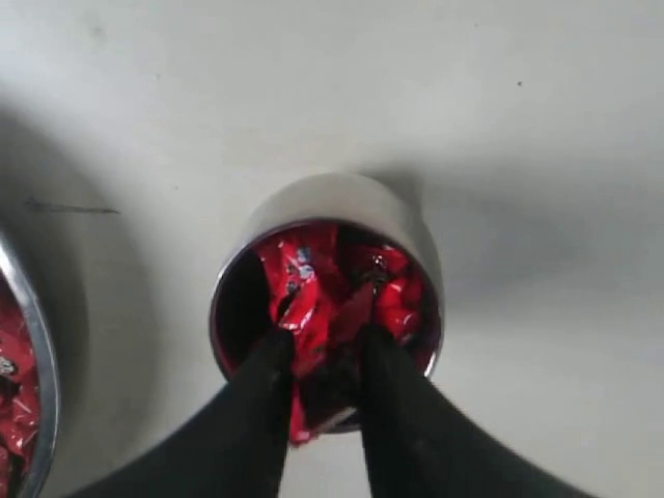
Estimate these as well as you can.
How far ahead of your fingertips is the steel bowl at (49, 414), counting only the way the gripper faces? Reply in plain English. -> The gripper's remaining advance to be level with the steel bowl at (49, 414) is 0.069 m.
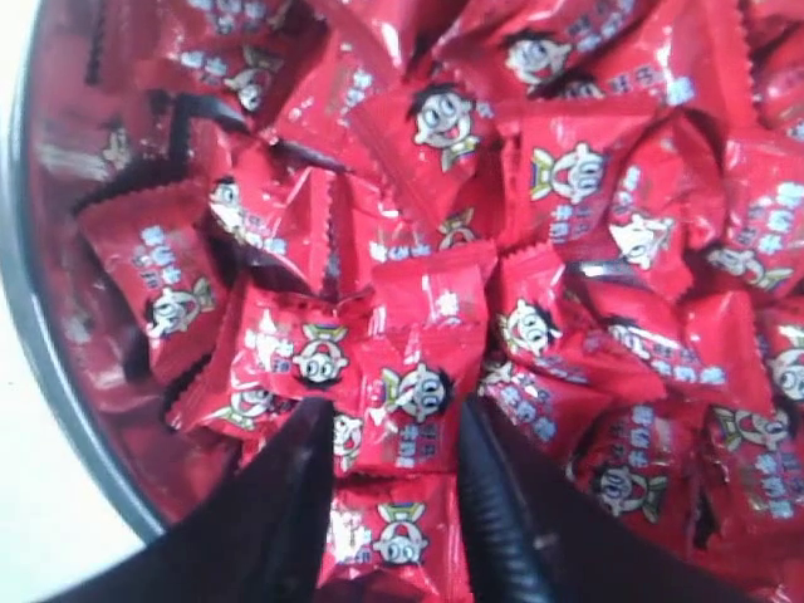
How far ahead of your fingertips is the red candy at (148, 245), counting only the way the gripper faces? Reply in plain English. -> The gripper's remaining advance to be level with the red candy at (148, 245) is 0.035 m.
